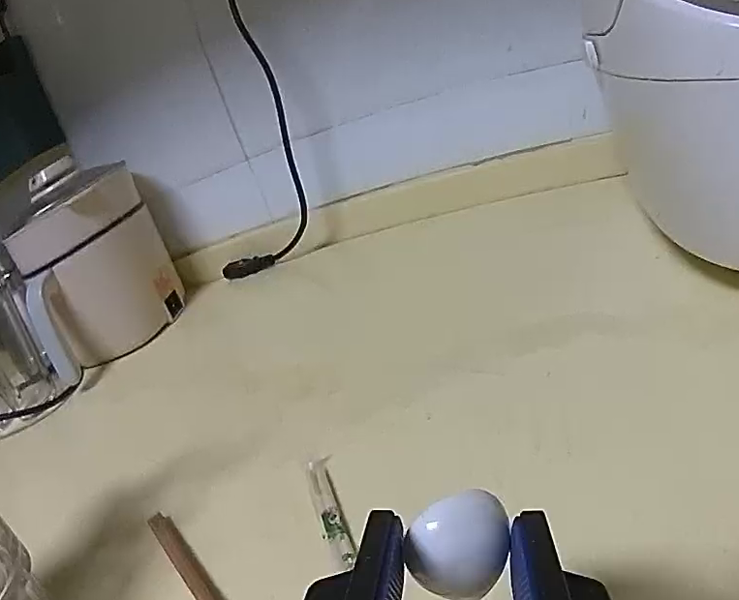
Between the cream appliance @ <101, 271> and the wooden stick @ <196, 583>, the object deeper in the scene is the cream appliance.
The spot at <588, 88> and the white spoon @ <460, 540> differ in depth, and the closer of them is the white spoon @ <460, 540>.
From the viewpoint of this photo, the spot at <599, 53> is 341mm away.
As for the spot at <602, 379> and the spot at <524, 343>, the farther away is the spot at <524, 343>.
